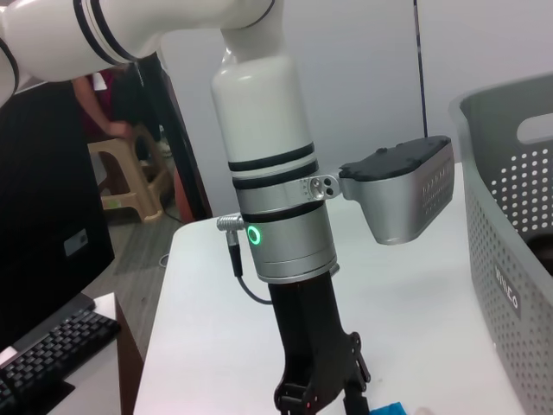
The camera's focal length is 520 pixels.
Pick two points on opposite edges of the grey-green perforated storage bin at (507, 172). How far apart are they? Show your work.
Actual size ≈ 24.3 cm
Opposite edges: (501, 86), (501, 360)
Size in pixels = 360 − 86 = 274 px
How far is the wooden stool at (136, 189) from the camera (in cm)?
268.3
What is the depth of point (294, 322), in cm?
36.1
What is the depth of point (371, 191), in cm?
32.4
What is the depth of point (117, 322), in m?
0.963
